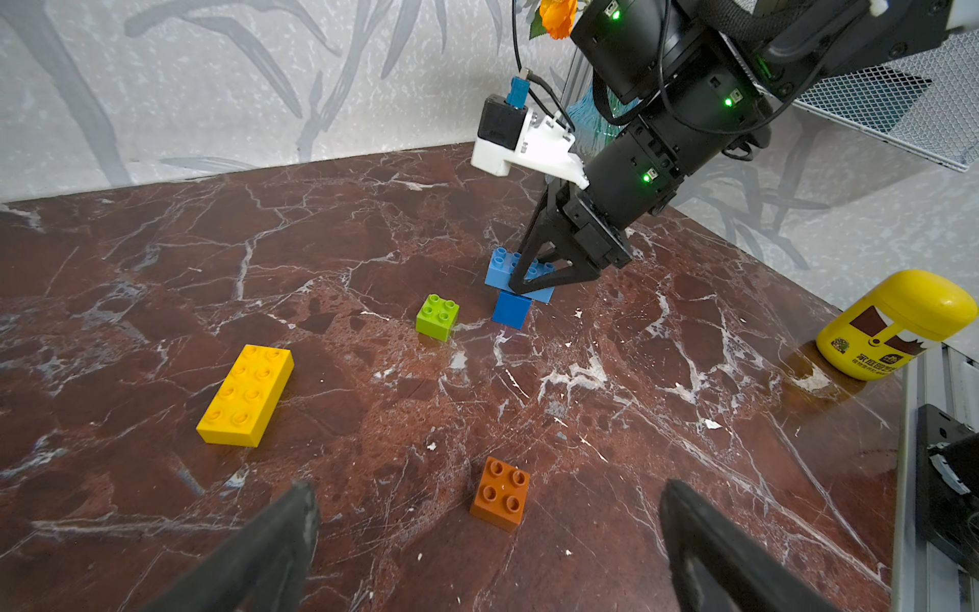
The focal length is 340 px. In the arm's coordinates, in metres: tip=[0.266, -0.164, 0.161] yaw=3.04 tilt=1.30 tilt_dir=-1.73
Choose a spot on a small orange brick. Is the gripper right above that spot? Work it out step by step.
Small orange brick: at (505, 483)
Going straight down, the gripper lands at: (435, 604)
Offset right in the image ≈ 0.039 m
Offset up in the image ≈ 0.058 m
Image right, in the arm's axes = (cos(yaw), sin(yaw)) = (cos(3.04), sin(3.04)) = (-0.995, 0.101)
Image up, in the arm's axes = (-sin(yaw), cos(yaw)) = (-0.101, -0.995)
Move = offset right · image right + offset up · image up = 0.039 · (-0.995, 0.101) + 0.058 · (-0.101, -0.995) = (-0.045, -0.054) m
New position = tip + move = (0.266, -0.164) + (-0.045, -0.054) = (0.221, -0.218) m
Length of the move = √((-0.045)² + (-0.054)²) = 0.070 m
Lined up (within 0.02 m)? 0.070 ≥ 0.02, so no
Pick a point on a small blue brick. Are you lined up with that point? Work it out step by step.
Small blue brick: at (505, 260)
Going straight down, the gripper lands at: (435, 604)
Offset right in the image ≈ 0.035 m
Offset up in the image ≈ 0.235 m
Image right, in the arm's axes = (cos(yaw), sin(yaw)) = (cos(3.04), sin(3.04)) = (-0.995, 0.101)
Image up, in the arm's axes = (-sin(yaw), cos(yaw)) = (-0.101, -0.995)
Move = offset right · image right + offset up · image up = 0.035 · (-0.995, 0.101) + 0.235 · (-0.101, -0.995) = (-0.059, -0.230) m
New position = tip + move = (0.266, -0.164) + (-0.059, -0.230) = (0.207, -0.394) m
Length of the move = √((-0.059)² + (-0.230)²) = 0.237 m
Lined up (within 0.02 m)? 0.237 ≥ 0.02, so no
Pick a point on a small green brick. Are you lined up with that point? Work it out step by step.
Small green brick: at (440, 311)
Going straight down, the gripper lands at: (435, 604)
Offset right in the image ≈ -0.019 m
Offset up in the image ≈ 0.198 m
Image right, in the arm's axes = (cos(yaw), sin(yaw)) = (cos(3.04), sin(3.04)) = (-0.995, 0.101)
Image up, in the arm's axes = (-sin(yaw), cos(yaw)) = (-0.101, -0.995)
Move = offset right · image right + offset up · image up = -0.019 · (-0.995, 0.101) + 0.198 · (-0.101, -0.995) = (-0.001, -0.199) m
New position = tip + move = (0.266, -0.164) + (-0.001, -0.199) = (0.265, -0.363) m
Length of the move = √((-0.001)² + (-0.199)²) = 0.199 m
Lined up (within 0.02 m)? 0.199 ≥ 0.02, so no
